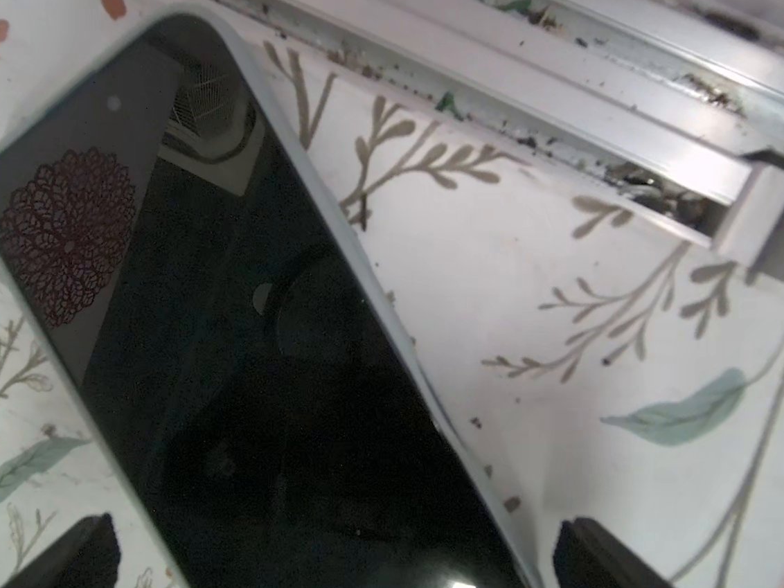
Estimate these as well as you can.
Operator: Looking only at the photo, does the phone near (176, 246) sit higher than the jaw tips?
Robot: Yep
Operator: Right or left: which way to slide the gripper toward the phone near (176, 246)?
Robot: Left
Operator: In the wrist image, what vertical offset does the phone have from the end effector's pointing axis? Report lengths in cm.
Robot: 4.7 centimetres up
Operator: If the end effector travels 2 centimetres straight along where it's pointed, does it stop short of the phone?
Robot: Yep
